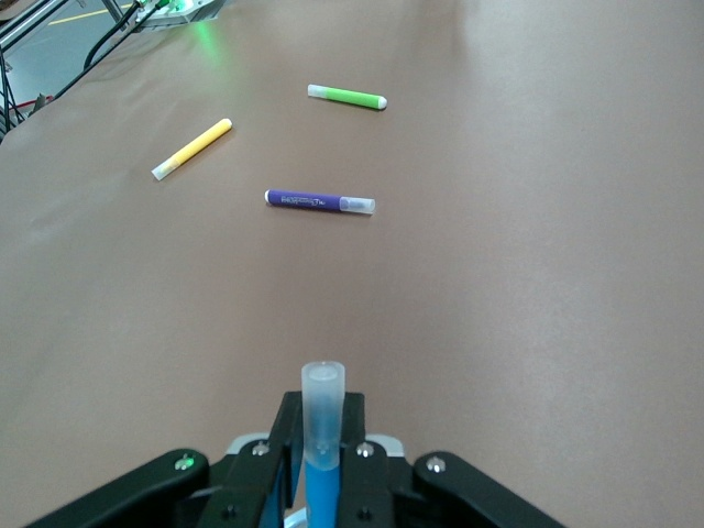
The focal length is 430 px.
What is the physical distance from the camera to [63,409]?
15.17 inches

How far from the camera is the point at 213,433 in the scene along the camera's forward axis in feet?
1.10

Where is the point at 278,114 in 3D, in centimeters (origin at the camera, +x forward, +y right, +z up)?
(60.5, -10.8, 21.5)

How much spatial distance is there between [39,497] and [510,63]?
2.199 ft

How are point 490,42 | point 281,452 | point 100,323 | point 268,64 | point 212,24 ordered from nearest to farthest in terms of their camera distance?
point 281,452 < point 100,323 < point 490,42 < point 268,64 < point 212,24

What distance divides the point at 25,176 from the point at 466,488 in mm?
825

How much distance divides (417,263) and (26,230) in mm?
546

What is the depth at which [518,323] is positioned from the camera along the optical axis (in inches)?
13.04

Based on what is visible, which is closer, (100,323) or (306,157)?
(100,323)

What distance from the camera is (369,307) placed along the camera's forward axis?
373mm

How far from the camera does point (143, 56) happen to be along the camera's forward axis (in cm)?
87.5

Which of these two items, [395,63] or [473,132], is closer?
[473,132]

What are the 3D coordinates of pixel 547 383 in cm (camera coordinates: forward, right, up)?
(30.0, 13.6, -8.3)

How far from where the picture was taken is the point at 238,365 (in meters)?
0.37

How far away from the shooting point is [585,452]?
269mm

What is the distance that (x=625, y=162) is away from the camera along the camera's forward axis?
40.3cm

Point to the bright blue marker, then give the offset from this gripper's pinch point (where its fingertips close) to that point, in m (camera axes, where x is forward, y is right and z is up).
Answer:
(321,440), offset (-0.020, 0.000, 0.000)

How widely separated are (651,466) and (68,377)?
18.89 inches
